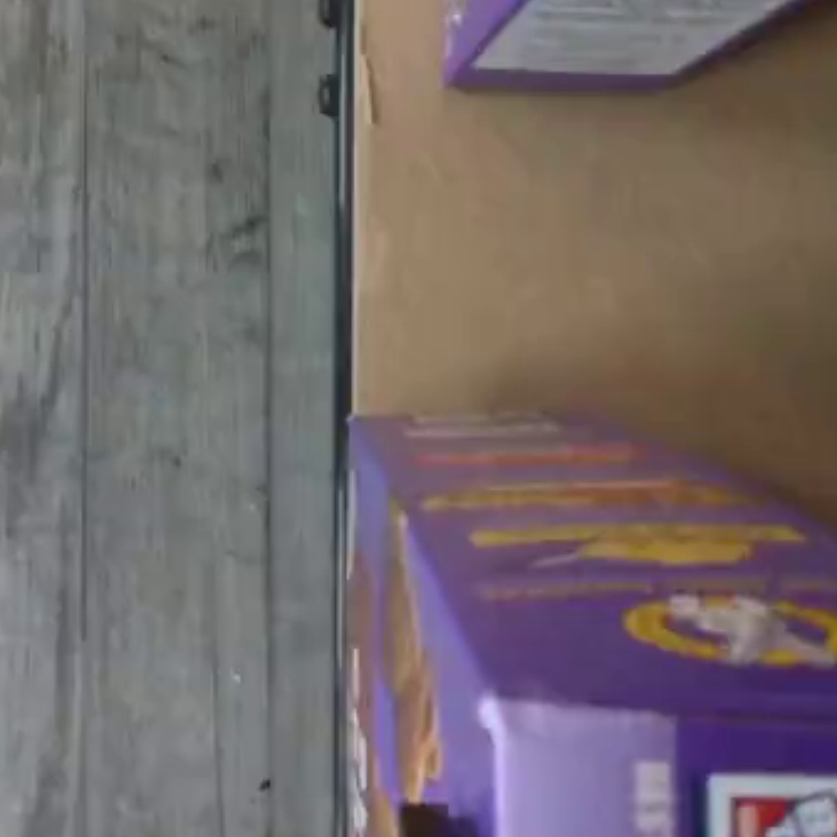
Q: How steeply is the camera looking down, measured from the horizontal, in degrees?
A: 83
